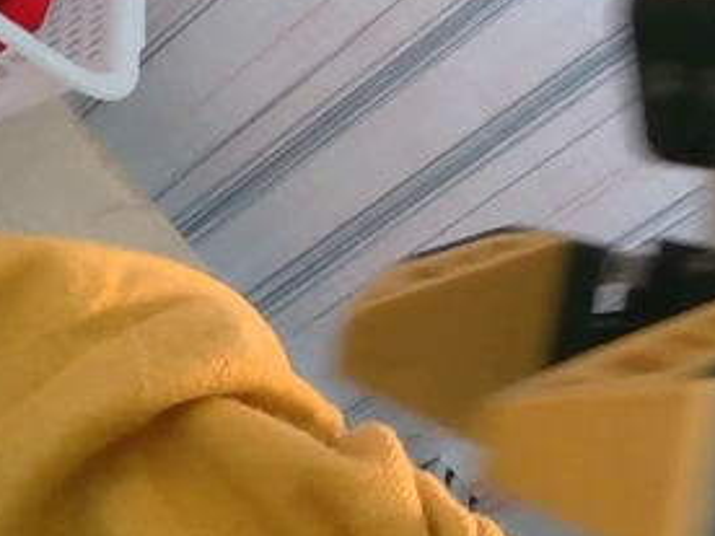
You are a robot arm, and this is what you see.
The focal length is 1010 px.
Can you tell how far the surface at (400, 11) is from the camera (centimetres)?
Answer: The camera is 65.2 cm from the surface at (400, 11).
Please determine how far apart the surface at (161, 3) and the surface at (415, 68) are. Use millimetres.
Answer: Roughly 172 mm.
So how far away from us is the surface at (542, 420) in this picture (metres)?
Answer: The camera is 0.161 m from the surface at (542, 420).
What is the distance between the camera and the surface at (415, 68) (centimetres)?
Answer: That's 66.3 cm.
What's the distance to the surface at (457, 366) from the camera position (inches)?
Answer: It's roughly 9.1 in from the lens.
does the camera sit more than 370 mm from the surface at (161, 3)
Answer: Yes.
